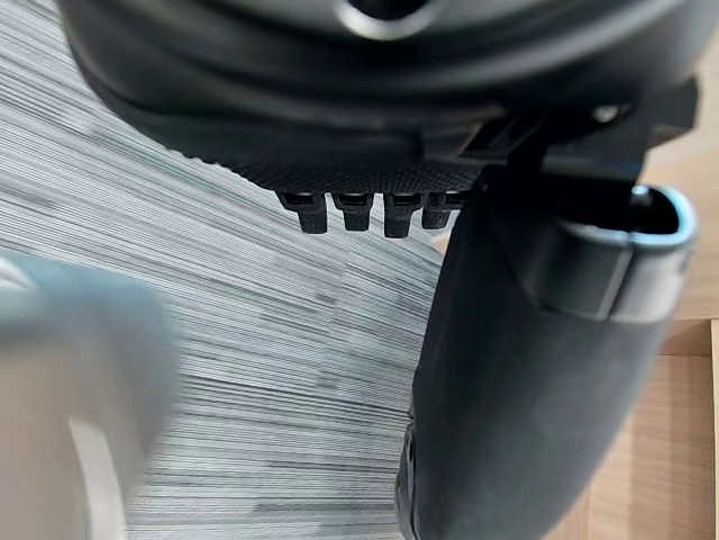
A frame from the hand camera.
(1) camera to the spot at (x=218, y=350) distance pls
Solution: 591 mm.
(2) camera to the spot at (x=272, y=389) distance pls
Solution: 643 mm.
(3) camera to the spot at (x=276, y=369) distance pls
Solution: 651 mm.
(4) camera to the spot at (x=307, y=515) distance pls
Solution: 656 mm.
